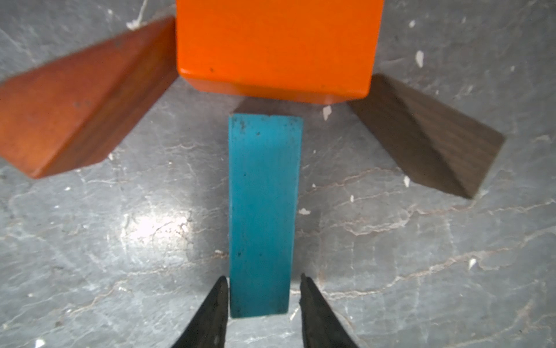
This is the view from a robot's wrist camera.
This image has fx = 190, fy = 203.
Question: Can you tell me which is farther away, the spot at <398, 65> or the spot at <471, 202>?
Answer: the spot at <471, 202>

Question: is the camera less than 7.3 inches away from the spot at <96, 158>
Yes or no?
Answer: yes

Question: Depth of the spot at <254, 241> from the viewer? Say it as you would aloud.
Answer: three inches

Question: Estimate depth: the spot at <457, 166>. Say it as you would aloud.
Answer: three inches

